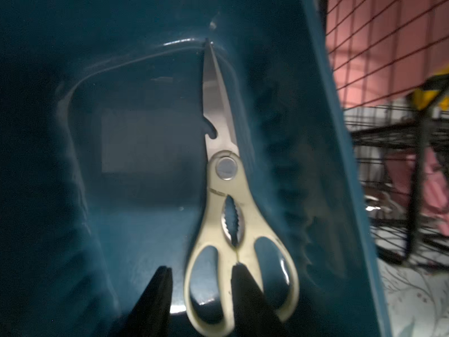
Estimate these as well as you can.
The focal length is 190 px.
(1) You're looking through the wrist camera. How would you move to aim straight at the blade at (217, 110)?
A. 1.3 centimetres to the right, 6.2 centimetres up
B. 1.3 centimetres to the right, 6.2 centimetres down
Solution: A.
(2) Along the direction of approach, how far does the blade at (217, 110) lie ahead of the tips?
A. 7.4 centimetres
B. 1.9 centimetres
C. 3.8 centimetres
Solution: A.
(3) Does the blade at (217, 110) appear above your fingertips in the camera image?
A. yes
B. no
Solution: A.
